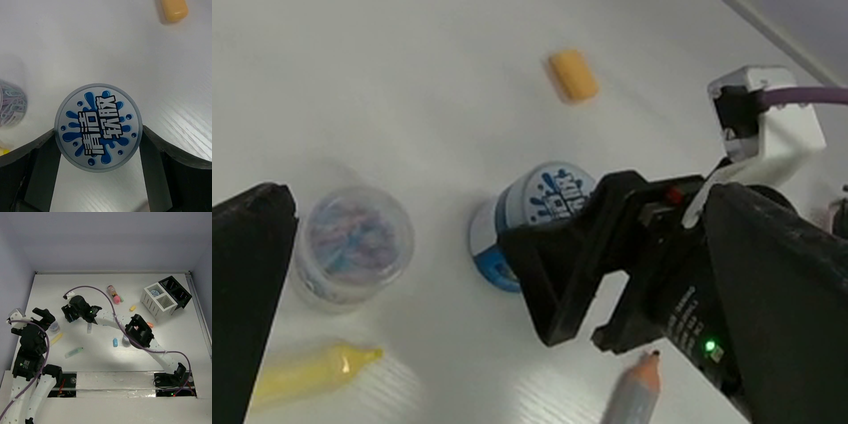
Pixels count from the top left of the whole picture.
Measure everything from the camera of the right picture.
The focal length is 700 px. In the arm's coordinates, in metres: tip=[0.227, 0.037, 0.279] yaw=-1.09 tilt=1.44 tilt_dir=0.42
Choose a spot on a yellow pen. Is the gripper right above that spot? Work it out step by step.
Yellow pen: at (316, 371)
Where the gripper would land: (285, 392)
Gap right in the image ≈ 0.014 m
Gap up in the image ≈ 0.011 m
Image right, in the arm's axes = (cos(yaw), sin(yaw)) = (cos(-1.09), sin(-1.09)) = (0.462, -0.887)
Image up, in the arm's axes = (-sin(yaw), cos(yaw)) = (0.887, 0.462)
Move = gap right × image right + gap up × image up = 0.014 × (0.462, -0.887) + 0.011 × (0.887, 0.462) = (0.016, -0.007) m
New position = tip + move = (0.227, 0.037) + (0.016, -0.007) = (0.243, 0.030) m
Distance to move = √(0.016² + (-0.007)²) = 0.017 m
Lined up (within 0.02 m)? 0.017 < 0.02, so yes
